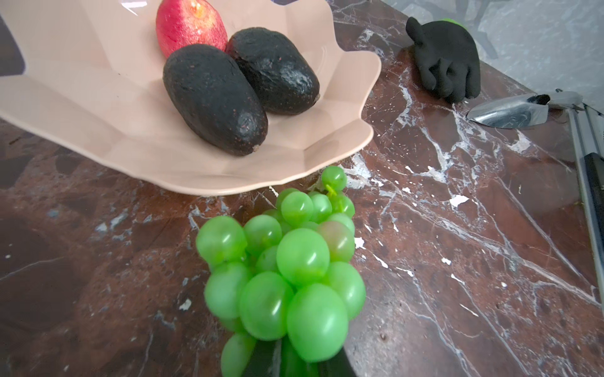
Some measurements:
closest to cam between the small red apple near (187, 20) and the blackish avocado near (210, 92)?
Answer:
the blackish avocado
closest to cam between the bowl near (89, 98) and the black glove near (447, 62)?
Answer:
the bowl
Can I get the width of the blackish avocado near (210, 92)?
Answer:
2.0 in
